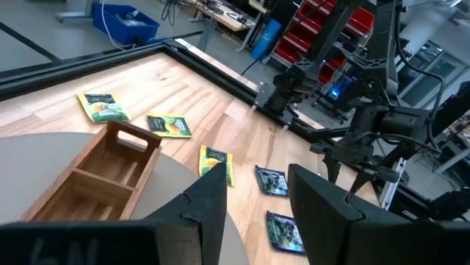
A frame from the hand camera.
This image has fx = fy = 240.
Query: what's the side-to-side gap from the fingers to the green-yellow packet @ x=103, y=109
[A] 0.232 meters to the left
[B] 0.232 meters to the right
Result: [A] 0.232 meters to the left
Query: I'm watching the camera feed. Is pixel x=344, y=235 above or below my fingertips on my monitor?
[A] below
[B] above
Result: [A] below
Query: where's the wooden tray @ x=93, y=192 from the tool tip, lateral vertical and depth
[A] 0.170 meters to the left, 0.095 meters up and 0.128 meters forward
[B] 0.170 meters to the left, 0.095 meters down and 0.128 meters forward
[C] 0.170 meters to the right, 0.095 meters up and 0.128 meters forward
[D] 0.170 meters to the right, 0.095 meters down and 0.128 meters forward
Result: [B] 0.170 meters to the left, 0.095 meters down and 0.128 meters forward
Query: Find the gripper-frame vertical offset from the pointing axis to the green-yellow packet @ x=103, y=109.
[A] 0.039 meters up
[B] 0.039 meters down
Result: [B] 0.039 meters down
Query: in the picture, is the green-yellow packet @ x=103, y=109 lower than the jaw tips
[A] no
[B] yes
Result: [A] no
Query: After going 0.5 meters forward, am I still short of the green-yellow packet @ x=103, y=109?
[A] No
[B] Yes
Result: [A] No
